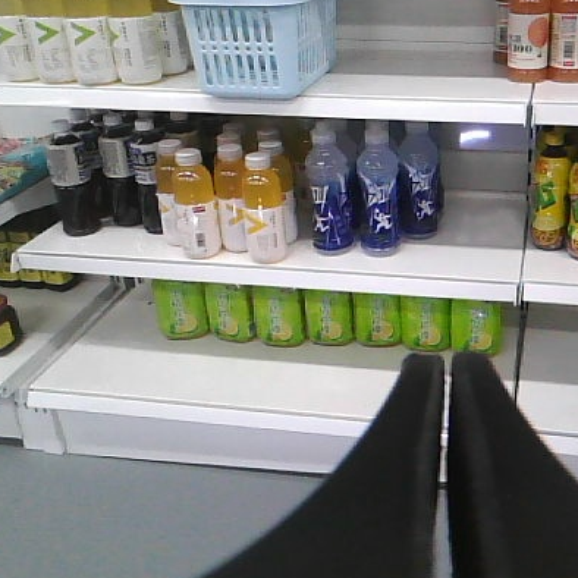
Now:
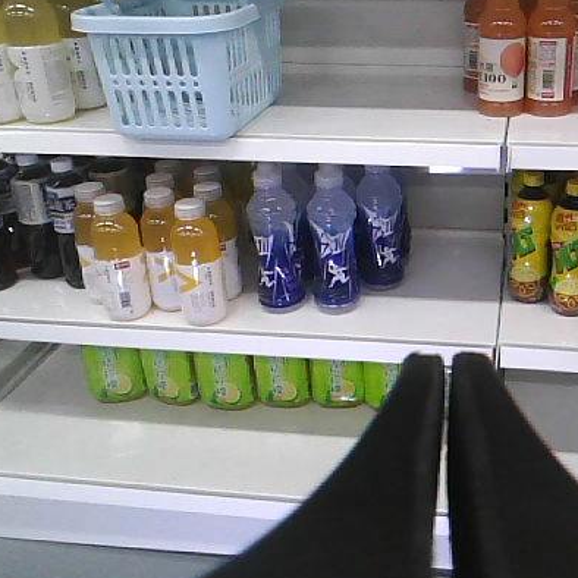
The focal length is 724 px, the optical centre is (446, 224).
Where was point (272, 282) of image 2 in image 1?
[325, 227]
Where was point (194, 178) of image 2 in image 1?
[258, 137]
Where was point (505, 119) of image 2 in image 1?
[530, 84]
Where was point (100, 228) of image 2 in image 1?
[180, 177]
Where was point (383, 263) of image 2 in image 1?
[421, 214]
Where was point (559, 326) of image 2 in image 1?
[576, 268]
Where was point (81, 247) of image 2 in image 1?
[161, 195]
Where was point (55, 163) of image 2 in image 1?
[138, 123]
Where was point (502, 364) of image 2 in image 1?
[525, 298]
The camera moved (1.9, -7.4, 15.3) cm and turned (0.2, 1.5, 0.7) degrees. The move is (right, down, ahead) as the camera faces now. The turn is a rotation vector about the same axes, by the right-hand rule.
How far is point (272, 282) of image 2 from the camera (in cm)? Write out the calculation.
In image 1: (325, 227)
Lens distortion: small
With the camera's turn undone = (325, 227) rotated by (-0.2, -1.5, -0.7) degrees = (305, 231)
Shift in y = 231 − 282 = -51 px
Pixels from centre = 231 − 224 = 7 px
Depth = (focal length × move down − pixels from centre × move ahead) ÷ shift = (724 × (-7.4) − 7 × 15.3) ÷ (-51) = (-5357.6 − 107.1) ÷ (-51) = -5464.7 ÷ (-51) = 107.2 cm
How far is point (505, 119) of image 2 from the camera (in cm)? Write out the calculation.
In image 1: (530, 84)
Lens distortion: small
With the camera's turn undone = (530, 84) rotated by (-0.2, -1.5, -0.7) degrees = (509, 86)
Shift in y = 86 − 119 = -33 px
Pixels from centre = 86 − 224 = -138 px
Depth = (focal length × move down − pixels from centre × move ahead) ÷ shift = (724 × (-7.4) − (-138) × 15.3) ÷ (-33) = (-5357.6 − (-2111.4)) ÷ (-33) = -3246.2 ÷ (-33) = 98.4 cm
